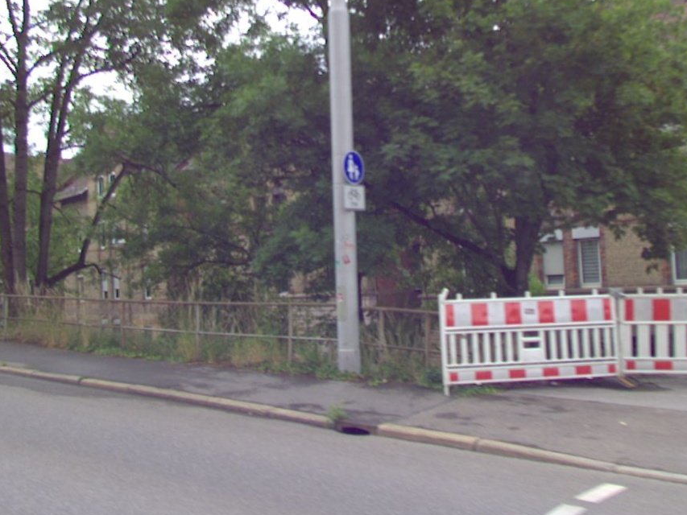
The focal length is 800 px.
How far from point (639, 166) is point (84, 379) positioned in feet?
28.4

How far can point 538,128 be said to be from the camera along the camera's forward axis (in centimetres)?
1145

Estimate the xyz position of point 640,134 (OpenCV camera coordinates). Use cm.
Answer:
(505, -203, 1389)

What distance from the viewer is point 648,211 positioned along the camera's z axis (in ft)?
39.3

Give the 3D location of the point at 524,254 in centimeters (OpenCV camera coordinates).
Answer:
(285, -4, 1280)

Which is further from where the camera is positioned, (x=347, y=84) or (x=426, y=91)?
(x=426, y=91)

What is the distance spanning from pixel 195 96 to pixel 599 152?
7267mm

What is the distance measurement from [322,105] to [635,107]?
4.58m

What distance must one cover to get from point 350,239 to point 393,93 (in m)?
2.63

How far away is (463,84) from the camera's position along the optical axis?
35.6 ft

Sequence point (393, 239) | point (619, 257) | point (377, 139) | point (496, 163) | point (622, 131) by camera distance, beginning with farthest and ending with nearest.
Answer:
point (619, 257) > point (622, 131) > point (377, 139) > point (393, 239) > point (496, 163)

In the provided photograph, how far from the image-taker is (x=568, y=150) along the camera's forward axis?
12.1 m

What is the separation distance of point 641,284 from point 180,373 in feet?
67.8

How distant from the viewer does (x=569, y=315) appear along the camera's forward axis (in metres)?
9.28

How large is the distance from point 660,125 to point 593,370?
194 inches

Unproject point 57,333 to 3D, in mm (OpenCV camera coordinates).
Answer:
(-5337, 1375, 14786)

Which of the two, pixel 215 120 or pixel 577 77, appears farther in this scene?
pixel 215 120

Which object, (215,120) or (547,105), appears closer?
(547,105)

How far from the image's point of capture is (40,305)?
1681cm

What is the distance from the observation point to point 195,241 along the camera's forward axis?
55.1 feet

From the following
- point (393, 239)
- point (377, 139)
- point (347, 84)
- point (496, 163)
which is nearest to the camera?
point (347, 84)

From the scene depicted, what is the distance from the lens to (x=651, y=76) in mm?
12950

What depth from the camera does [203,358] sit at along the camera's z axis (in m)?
12.5
